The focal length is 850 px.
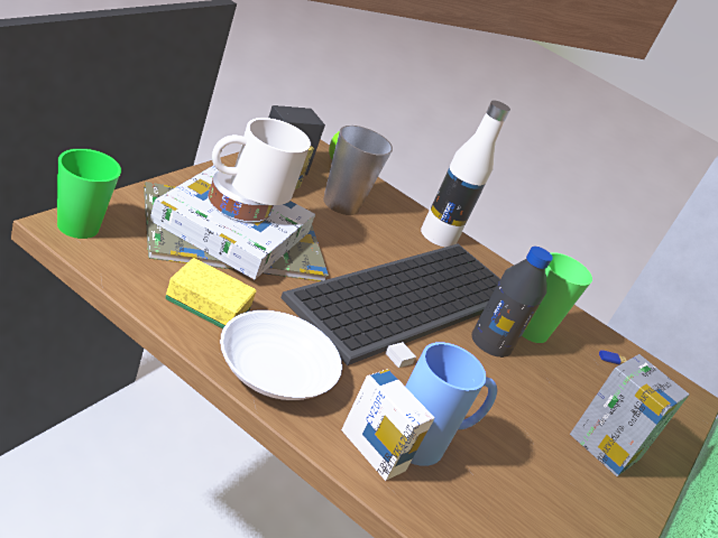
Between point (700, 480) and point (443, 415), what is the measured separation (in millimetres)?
361

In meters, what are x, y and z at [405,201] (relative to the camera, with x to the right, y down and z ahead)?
(0.076, -0.111, 1.392)

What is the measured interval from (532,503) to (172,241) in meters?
0.530

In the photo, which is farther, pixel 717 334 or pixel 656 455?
pixel 717 334

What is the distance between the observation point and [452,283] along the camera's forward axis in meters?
1.204

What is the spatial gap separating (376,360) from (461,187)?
0.346 metres

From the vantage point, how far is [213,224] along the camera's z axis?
1.067 meters

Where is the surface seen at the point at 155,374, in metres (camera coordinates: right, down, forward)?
(-0.482, 0.251, 2.025)

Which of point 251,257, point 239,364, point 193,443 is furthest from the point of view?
point 193,443

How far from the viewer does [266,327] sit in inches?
38.80

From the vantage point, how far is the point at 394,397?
0.860 meters

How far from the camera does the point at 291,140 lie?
1.110 m

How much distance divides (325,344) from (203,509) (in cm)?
92.8

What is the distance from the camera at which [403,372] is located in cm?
103.2

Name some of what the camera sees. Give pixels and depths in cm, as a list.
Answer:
- mug (264, 163): 104.7 cm
- keyboard (395, 300): 111.9 cm
- cup (355, 168): 123.5 cm
- box (228, 233): 106.2 cm

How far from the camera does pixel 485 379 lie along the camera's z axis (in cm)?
88.0

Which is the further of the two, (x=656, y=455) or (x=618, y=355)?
(x=618, y=355)

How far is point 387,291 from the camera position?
1.134 m
